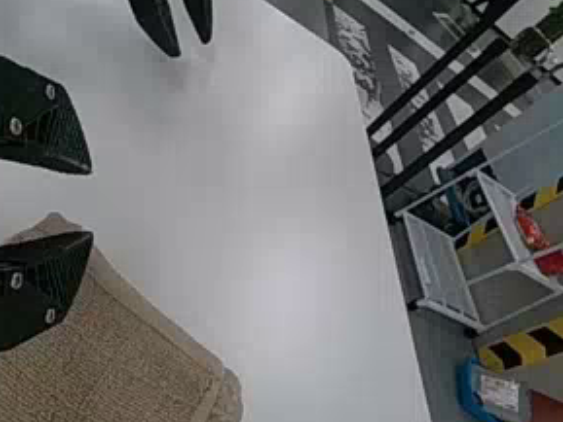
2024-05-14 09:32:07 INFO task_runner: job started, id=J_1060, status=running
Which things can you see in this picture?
White table, cloth, black gripper fingers, white-framed cart, striped markings

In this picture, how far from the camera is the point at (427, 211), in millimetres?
2618 millimetres.

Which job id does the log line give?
J_1060

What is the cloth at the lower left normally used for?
It looks like a towel, which is normally used for drying or wiping things.

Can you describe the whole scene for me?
A smooth white tabletop fills most of the view, with a brown cloth lying at the lower left and black gripper fingers reaching in from the left and top edges. Beyond the table on the right is a grey floor with a white-framed cart or rack and some yellow and black striped markings.

